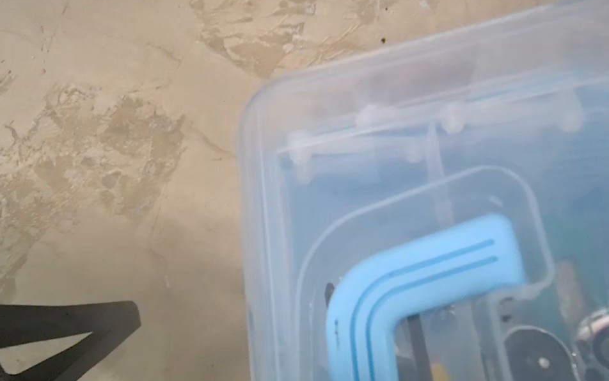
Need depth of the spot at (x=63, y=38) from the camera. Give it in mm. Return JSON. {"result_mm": 375}
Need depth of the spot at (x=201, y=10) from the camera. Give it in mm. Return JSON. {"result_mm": 350}
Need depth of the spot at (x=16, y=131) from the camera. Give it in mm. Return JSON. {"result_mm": 347}
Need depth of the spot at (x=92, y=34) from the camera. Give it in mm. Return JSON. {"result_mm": 368}
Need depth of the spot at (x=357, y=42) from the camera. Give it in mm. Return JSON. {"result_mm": 309}
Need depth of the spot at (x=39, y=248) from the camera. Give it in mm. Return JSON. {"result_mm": 299}
